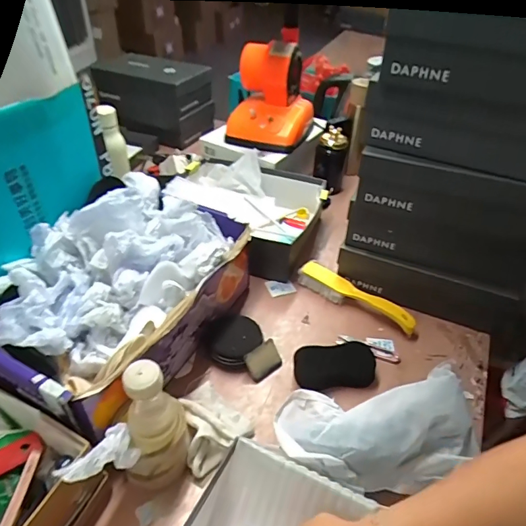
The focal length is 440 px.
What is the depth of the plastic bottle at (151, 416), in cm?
52.0
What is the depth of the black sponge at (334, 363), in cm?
68.6
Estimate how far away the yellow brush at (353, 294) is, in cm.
79.3
